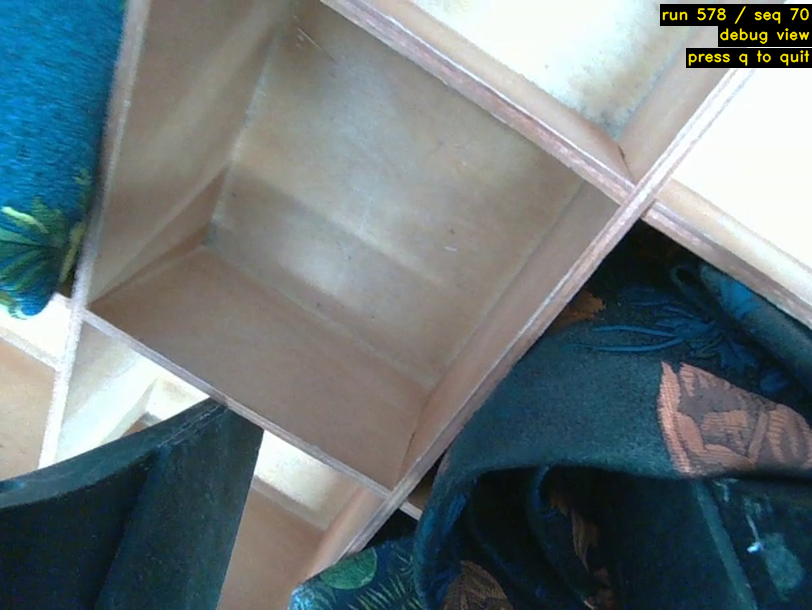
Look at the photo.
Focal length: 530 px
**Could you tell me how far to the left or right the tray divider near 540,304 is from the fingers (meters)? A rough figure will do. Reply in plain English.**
I'd say 0.02 m right.

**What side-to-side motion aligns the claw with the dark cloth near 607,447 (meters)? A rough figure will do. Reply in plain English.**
Roughly 0.03 m right.

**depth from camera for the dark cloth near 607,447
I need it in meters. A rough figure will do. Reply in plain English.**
0.08 m from the camera.

